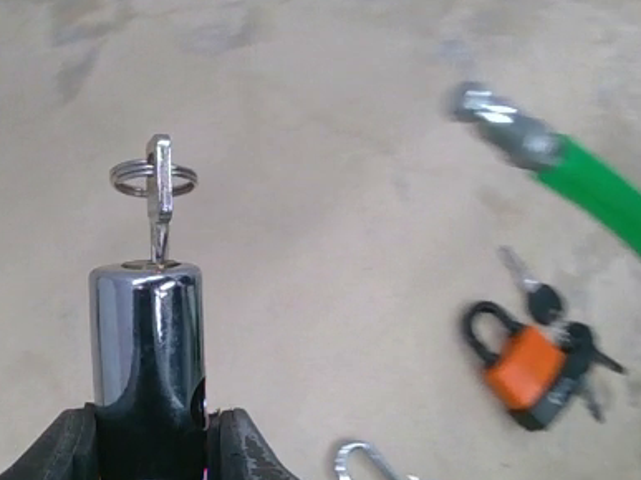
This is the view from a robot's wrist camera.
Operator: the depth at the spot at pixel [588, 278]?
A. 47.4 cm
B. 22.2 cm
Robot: A
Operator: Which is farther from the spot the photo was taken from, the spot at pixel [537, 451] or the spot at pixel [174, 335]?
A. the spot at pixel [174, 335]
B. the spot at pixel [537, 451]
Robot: B
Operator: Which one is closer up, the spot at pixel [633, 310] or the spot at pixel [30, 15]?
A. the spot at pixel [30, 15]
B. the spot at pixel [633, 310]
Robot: A
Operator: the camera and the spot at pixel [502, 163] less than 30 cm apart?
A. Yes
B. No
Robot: B
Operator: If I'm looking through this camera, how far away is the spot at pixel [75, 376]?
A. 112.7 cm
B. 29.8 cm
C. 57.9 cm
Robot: B
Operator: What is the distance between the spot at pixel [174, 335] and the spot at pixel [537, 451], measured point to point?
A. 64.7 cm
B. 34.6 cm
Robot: B
